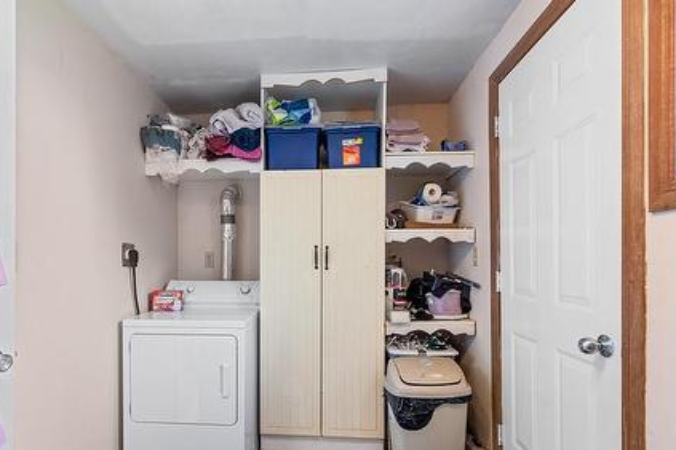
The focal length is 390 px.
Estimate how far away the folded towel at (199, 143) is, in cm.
245.1
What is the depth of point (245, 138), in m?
2.365
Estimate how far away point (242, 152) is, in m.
2.361
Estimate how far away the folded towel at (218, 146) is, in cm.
238.9
